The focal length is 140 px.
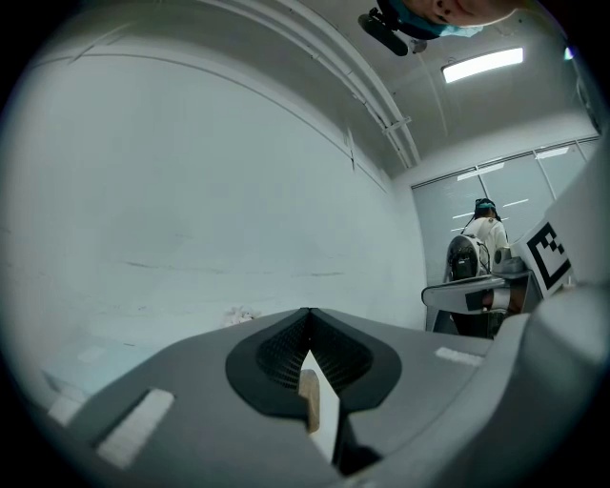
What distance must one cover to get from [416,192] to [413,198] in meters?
0.130

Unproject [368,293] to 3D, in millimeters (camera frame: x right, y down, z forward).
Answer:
(483, 396, 1027)

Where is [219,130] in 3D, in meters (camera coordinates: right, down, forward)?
(-0.388, -0.506, 0.494)

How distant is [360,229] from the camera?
3.591 feet

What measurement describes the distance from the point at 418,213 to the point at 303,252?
6.933 feet

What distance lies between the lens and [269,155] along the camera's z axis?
650 millimetres

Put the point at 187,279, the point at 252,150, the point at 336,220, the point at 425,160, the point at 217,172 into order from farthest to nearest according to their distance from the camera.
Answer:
the point at 425,160, the point at 336,220, the point at 252,150, the point at 217,172, the point at 187,279

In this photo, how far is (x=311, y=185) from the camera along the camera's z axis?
0.810 meters

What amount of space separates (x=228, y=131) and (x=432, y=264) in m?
2.535

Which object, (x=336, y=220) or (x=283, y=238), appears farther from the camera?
(x=336, y=220)

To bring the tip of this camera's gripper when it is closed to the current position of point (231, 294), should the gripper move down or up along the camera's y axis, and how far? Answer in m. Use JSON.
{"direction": "down", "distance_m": 0.129}

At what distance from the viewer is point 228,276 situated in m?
0.459

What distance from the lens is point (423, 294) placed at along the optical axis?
0.500 ft

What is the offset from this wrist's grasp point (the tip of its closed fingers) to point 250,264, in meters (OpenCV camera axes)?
(-0.217, 0.032, 0.409)

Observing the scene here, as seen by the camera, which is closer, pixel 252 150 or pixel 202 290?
pixel 202 290

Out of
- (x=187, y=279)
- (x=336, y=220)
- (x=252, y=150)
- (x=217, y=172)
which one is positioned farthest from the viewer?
(x=336, y=220)

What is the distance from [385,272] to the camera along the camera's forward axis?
4.271 ft

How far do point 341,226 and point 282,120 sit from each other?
0.794 meters

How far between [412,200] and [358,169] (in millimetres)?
1247

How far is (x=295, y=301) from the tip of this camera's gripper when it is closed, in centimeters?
55.3

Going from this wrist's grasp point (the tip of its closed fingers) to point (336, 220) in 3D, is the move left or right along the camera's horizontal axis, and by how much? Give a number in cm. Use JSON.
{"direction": "right", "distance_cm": 19.2}

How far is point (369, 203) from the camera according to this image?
4.261 ft

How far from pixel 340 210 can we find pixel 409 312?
199.3 cm

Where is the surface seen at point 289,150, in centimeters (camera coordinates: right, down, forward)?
(-9.5, -53.0, 74.4)

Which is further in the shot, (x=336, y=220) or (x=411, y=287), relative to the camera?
(x=411, y=287)

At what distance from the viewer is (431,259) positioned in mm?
1639

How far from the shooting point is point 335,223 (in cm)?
89.6
